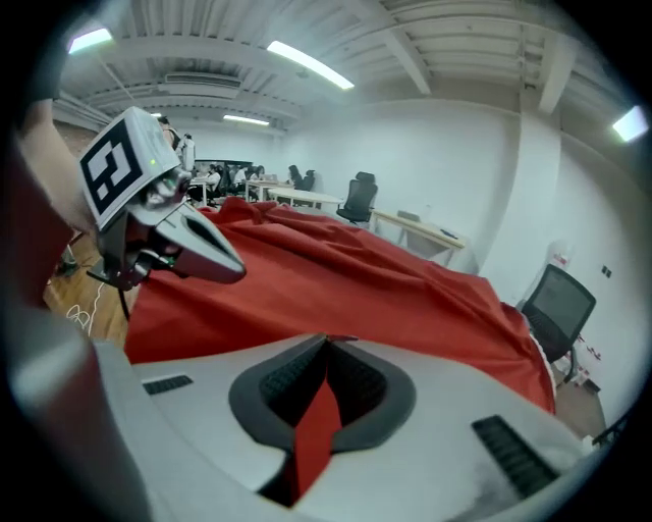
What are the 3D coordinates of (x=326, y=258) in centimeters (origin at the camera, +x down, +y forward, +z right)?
(0.1, 32.5, 0.0)

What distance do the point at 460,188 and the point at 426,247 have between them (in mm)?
978

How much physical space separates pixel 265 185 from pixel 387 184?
2.307 metres

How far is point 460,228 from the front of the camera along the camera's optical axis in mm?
1674

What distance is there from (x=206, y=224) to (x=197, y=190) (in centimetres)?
422.9

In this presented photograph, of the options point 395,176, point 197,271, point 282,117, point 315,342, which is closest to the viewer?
point 315,342

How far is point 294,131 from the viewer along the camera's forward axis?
12.446 ft

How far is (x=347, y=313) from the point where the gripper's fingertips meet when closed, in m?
0.138

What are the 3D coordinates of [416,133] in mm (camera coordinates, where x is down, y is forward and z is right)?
(-1875, 1734, 1347)

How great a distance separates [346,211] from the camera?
256.9cm

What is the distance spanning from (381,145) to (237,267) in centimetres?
301.0

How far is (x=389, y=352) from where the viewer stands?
0.073 m

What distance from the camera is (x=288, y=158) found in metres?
4.331

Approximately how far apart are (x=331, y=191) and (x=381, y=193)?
1262 millimetres

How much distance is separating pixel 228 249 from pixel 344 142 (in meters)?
3.539

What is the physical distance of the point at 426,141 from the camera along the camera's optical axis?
1674 mm

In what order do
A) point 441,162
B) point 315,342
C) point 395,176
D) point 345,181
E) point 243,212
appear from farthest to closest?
point 345,181, point 395,176, point 441,162, point 243,212, point 315,342

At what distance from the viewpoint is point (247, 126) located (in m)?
3.445

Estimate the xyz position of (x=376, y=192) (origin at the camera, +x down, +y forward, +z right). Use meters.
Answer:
(-1.158, 2.523, 0.881)

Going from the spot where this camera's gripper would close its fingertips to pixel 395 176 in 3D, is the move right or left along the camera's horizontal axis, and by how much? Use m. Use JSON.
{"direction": "right", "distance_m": 1.132}

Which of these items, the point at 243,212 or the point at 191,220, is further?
the point at 243,212

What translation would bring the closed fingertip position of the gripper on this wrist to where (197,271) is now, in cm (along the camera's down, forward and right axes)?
(-4.0, 1.0, -11.2)

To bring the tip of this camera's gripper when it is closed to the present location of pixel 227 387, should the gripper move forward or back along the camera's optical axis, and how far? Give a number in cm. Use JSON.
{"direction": "back", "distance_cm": 5.6}

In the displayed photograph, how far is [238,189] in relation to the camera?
14.251ft

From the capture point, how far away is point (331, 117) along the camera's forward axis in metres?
2.755

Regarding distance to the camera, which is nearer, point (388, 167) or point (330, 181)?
point (388, 167)

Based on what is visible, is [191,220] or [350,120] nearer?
[191,220]
